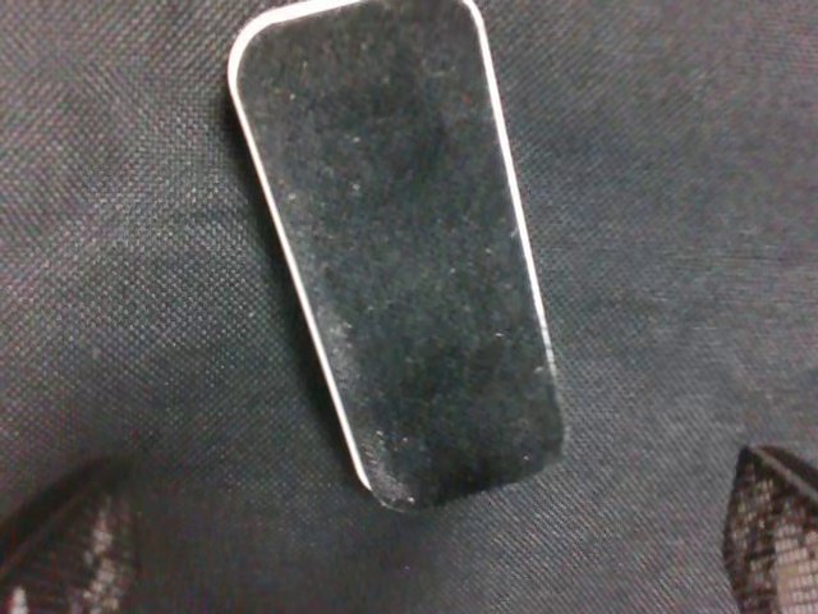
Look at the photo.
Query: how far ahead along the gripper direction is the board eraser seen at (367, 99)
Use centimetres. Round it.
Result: 7 cm.
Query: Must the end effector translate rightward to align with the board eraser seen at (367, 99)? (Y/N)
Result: N.
